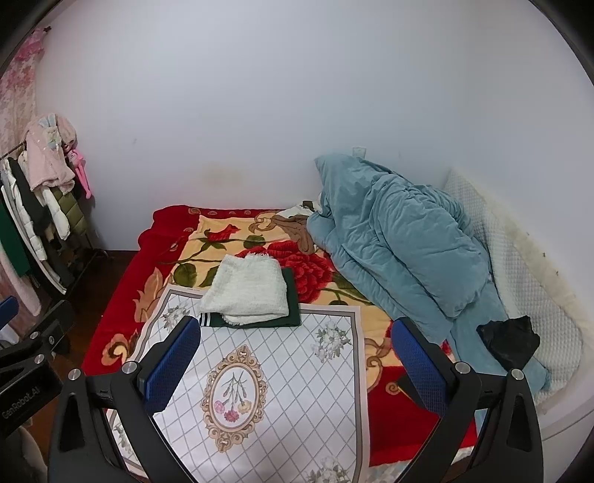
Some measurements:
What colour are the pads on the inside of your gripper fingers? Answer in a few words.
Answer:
Dark blue.
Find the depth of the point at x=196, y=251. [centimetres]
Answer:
110.9
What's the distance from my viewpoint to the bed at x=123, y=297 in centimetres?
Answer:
82.2
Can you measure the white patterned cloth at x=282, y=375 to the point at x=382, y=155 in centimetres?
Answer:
124.0
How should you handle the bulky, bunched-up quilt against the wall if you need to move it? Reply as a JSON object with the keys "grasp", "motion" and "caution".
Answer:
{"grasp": "pinch a thick fold or an edge firmly between both fingers", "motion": "lift or drag it slowly so the loose fabric can follow", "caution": "avoid catching the bedding underneath or the small dark item lying nearby"}
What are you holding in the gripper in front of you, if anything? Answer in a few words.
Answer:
Nothing; the gripper is open and empty.
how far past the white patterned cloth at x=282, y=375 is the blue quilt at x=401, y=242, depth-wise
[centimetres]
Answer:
17.9
